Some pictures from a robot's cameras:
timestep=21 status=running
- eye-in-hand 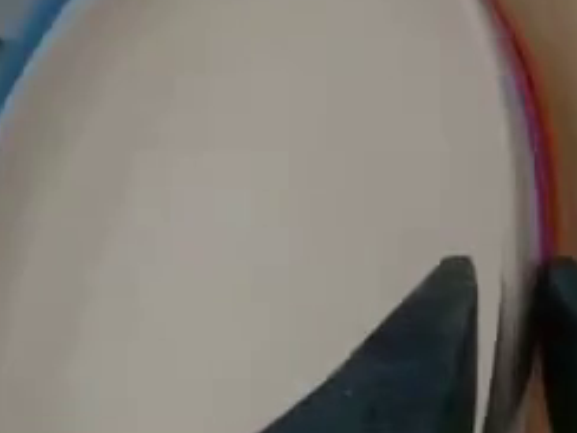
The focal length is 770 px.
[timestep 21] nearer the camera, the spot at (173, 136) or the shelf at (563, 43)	the shelf at (563, 43)
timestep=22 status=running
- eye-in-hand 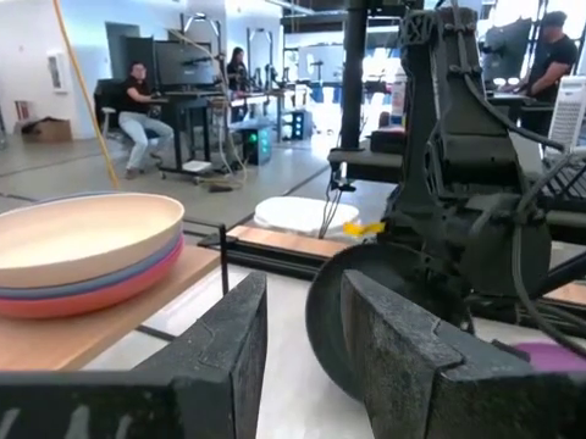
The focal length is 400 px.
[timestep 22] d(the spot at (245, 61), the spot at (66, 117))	108.1in
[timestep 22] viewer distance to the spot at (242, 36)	202.3in
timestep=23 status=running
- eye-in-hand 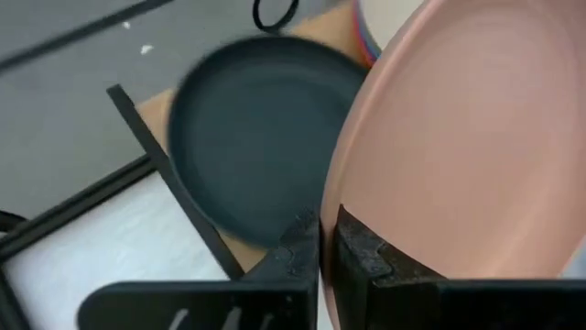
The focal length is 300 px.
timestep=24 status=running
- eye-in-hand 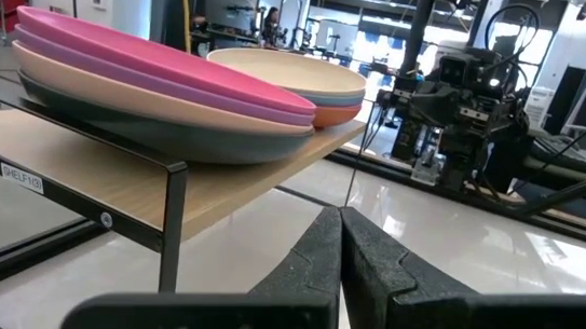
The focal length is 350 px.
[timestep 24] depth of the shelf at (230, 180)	9.5in
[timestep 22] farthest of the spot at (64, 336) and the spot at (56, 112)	the spot at (56, 112)
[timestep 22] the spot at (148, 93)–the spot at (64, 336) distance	187.6in
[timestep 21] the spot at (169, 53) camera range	8.0in
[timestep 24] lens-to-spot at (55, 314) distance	11.6in
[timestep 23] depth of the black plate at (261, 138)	10.7in
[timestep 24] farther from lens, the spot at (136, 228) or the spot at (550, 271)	the spot at (550, 271)
